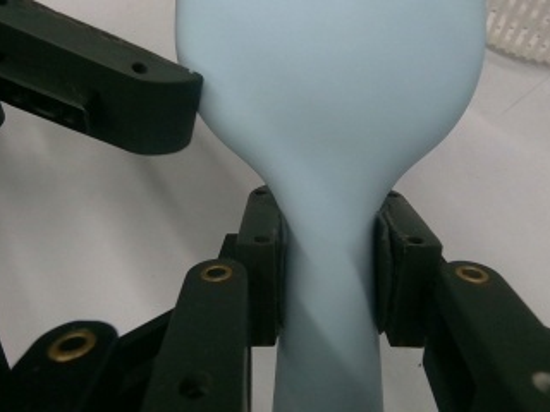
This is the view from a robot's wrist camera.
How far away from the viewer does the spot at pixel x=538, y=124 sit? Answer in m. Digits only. 0.197
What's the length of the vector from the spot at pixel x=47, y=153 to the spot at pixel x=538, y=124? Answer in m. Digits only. 0.279
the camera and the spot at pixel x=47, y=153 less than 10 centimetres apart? no
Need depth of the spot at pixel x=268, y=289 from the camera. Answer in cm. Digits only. 7.4
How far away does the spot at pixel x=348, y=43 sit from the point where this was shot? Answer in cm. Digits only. 6.5
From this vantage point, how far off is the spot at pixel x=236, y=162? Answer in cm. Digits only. 20.5
